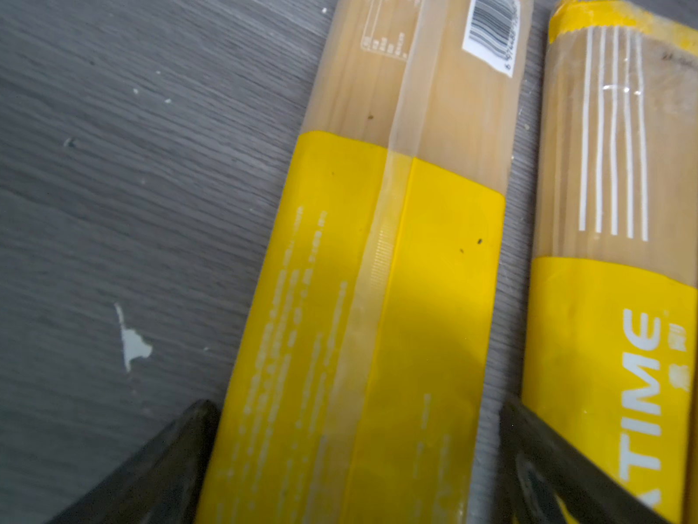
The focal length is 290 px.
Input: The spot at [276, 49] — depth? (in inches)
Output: 4.4
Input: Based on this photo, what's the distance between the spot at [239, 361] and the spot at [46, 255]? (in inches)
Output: 2.7
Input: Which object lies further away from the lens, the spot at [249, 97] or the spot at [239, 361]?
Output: spot at [249, 97]
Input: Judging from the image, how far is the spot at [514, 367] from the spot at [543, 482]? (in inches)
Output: 1.7
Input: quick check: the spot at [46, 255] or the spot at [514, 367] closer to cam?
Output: spot at [46, 255]
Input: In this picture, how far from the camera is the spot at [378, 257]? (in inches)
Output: 3.4
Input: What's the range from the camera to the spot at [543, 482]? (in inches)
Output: 3.3
